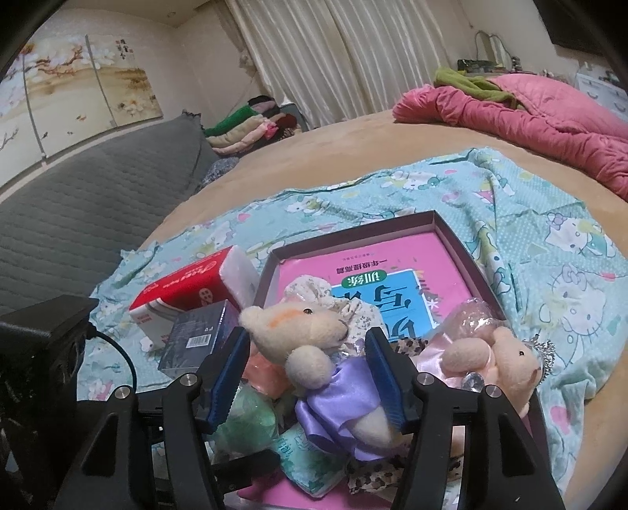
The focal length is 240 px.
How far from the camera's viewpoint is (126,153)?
2.833 feet

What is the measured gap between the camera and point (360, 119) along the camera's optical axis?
1291 mm

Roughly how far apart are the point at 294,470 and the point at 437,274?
218 millimetres

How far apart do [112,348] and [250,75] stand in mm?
2878

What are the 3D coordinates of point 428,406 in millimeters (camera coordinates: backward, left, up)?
(-60, -37, -43)

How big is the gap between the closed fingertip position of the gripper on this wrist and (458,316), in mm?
105

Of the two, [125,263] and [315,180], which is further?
[125,263]

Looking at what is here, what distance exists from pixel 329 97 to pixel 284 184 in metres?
2.260

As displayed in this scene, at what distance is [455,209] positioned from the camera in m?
0.302

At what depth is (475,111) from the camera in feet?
1.676

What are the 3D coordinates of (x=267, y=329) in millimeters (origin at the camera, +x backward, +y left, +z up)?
(-115, 21, -30)

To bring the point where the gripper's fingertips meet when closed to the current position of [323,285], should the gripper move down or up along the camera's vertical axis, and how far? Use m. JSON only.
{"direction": "up", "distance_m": 0.022}

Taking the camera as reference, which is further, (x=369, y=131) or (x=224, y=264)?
(x=369, y=131)

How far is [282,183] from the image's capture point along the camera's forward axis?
671mm

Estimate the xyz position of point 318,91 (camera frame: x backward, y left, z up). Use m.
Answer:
(-2.134, -0.094, 1.940)

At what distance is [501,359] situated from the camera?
0.301ft

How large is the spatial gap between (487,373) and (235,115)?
6.852 ft

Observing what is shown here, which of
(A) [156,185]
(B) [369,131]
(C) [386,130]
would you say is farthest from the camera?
(A) [156,185]

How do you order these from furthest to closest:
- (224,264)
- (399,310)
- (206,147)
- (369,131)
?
(206,147)
(369,131)
(224,264)
(399,310)

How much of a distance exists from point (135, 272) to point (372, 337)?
72.2cm

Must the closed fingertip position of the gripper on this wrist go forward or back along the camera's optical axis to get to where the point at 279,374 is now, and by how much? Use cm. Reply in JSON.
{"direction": "forward", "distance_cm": 2.0}

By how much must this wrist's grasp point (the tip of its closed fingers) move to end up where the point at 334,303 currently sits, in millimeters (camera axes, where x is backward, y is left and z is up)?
(-58, -18, 10)

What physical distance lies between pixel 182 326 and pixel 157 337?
4.09 inches

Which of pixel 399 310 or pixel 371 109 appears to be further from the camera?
pixel 371 109

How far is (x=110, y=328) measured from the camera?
15.38 inches

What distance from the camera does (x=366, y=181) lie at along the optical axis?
18.92 inches

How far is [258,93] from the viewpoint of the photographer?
2157 millimetres
